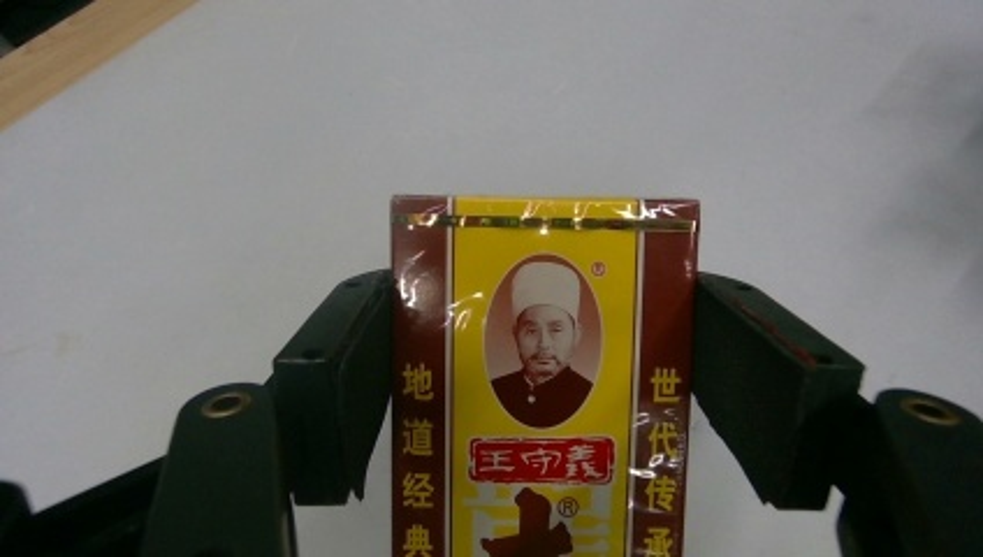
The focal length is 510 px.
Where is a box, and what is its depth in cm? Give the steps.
Pixel: (548, 284)
Opposite edges: (395, 375), (689, 375)
Apparent span = 689 − 395 = 294 px
True span ≈ 5.1 cm
Distance from the camera = focal length × true span / apparent span = 510 × 5.1 / 294 = 8.8 cm
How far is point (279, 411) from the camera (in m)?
0.07
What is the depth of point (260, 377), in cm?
16.9
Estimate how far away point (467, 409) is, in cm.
8.7
